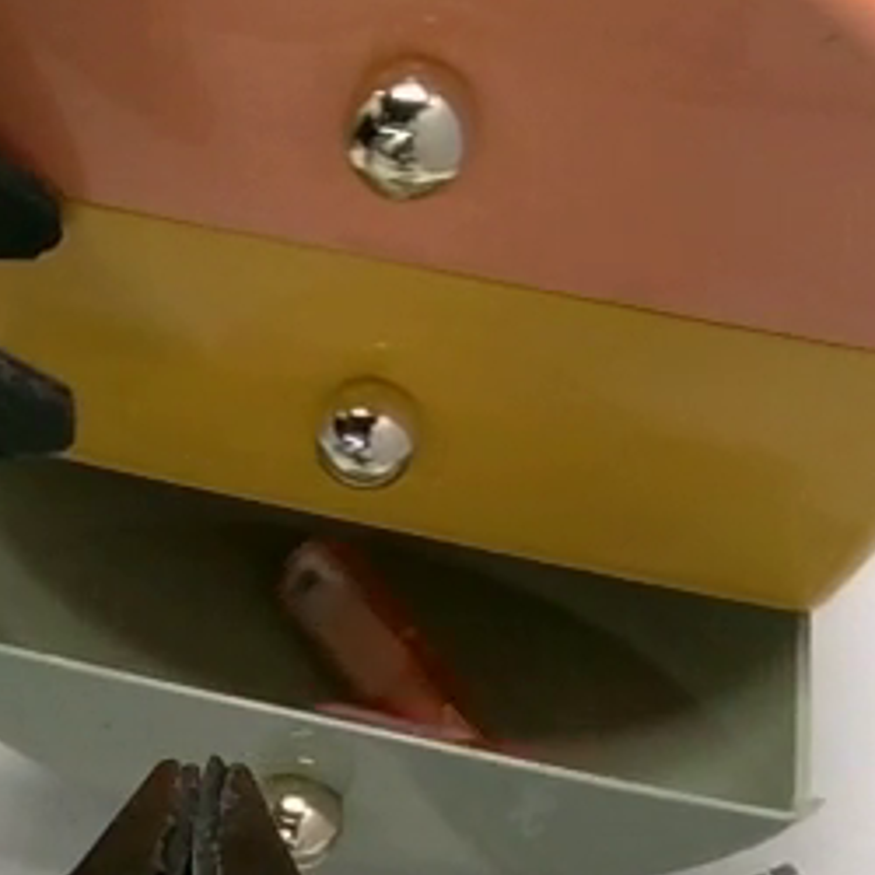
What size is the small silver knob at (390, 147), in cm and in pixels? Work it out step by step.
Actual span ≈ 1.9 cm
Edges: (353, 166), (457, 115)
Span in the image = √((457 − 353)² + (166 − 115)²) = 116 px
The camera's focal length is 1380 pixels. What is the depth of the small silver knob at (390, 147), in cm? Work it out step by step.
Distance from the camera = focal length × actual span ÷ span in the image = 1380 × 1.9 ÷ 116 = 22.6 cm
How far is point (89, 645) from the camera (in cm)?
36.9
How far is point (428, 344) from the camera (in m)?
0.272
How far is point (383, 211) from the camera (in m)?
0.249
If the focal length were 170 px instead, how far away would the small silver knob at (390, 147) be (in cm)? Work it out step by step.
Distance from the camera = focal length × actual span ÷ span in the image = 170 × 1.9 ÷ 116 = 2.8 cm
